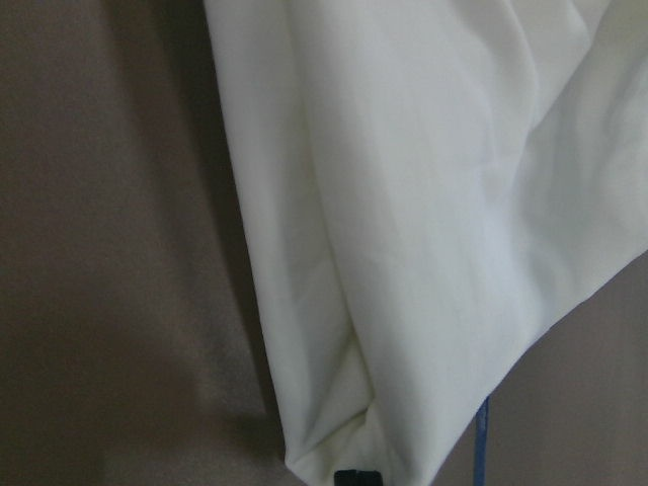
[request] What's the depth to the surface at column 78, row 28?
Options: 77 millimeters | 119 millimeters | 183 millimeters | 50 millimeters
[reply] 119 millimeters
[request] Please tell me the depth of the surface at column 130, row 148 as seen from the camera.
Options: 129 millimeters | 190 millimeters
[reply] 129 millimeters
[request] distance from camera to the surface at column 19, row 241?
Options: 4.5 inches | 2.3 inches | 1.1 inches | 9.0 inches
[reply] 4.5 inches
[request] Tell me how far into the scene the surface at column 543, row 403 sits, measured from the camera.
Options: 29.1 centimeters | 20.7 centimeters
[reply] 29.1 centimeters
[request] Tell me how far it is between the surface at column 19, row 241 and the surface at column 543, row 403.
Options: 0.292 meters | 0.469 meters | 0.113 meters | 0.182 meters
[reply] 0.292 meters
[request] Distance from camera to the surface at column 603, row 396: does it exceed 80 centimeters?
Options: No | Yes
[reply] No
